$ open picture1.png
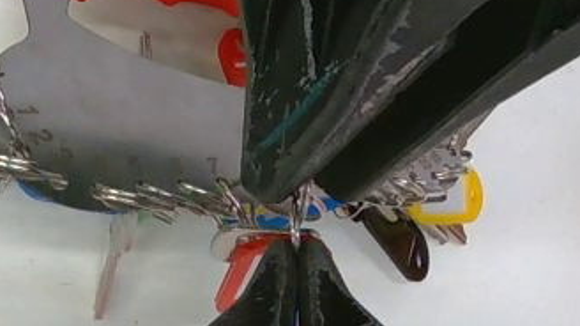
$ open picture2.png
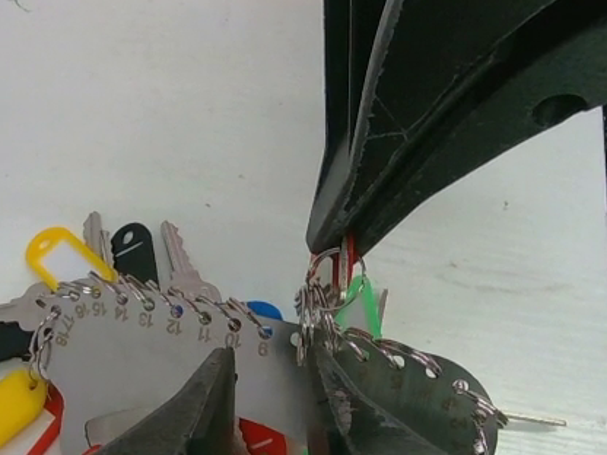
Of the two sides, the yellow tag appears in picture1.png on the right.
